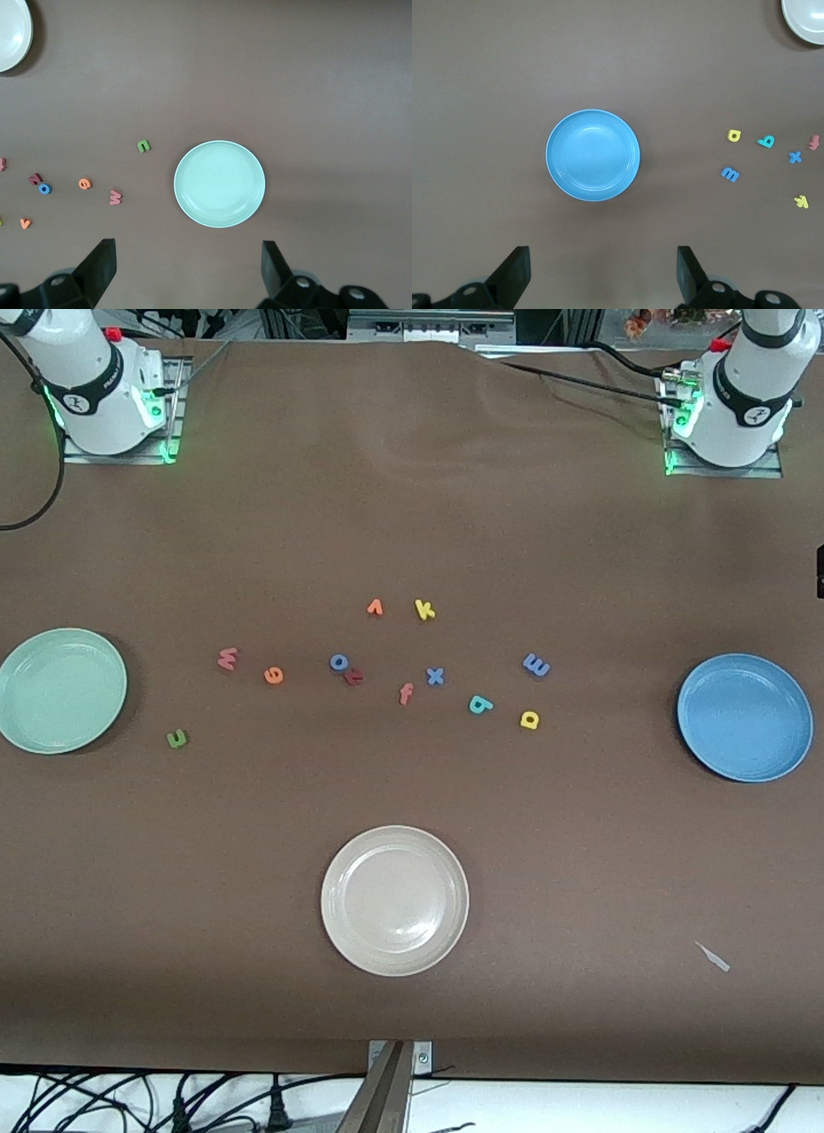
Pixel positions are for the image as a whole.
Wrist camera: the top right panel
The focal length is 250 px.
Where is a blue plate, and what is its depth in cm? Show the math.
Position in the image: (593, 156)
Edge pixels: (545, 155), (640, 155)
Size in pixels = 640 - 545 = 95 px
Physical size: about 19.8 cm
Distance from the camera = focal length * physical size / size in pixels = 250 * 19.8 / 95 = 52.1 cm
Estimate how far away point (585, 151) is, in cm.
54.1
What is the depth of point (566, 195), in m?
0.565
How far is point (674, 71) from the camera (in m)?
0.519
